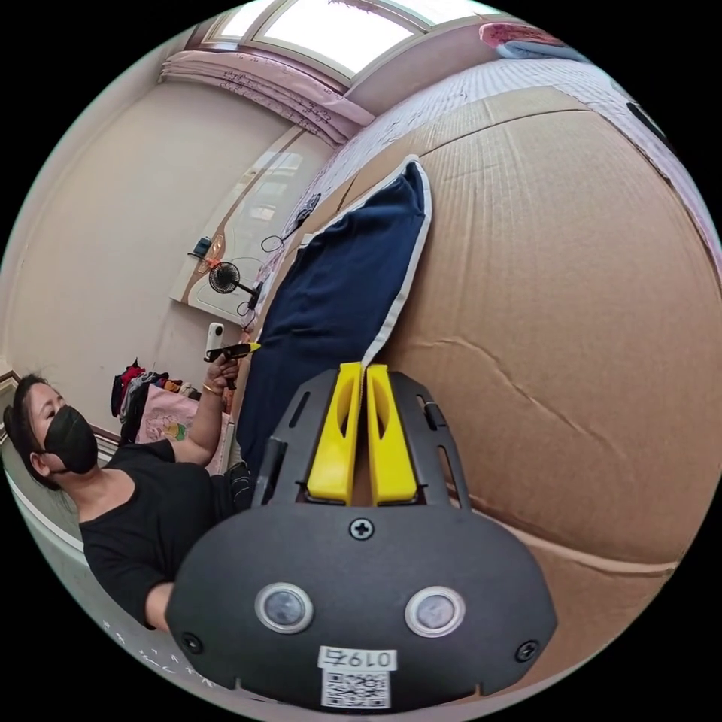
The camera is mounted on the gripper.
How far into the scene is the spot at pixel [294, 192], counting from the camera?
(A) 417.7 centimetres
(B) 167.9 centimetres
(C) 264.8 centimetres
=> (B) 167.9 centimetres
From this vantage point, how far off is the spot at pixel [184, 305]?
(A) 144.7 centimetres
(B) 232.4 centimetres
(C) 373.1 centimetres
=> (A) 144.7 centimetres
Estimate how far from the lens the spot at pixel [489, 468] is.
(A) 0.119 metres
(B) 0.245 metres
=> (A) 0.119 metres
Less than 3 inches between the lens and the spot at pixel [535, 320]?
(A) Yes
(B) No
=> (B) No
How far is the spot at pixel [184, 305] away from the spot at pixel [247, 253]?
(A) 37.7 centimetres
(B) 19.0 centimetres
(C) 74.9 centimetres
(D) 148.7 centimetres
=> (C) 74.9 centimetres
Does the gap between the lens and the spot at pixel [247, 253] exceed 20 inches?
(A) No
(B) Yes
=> (B) Yes
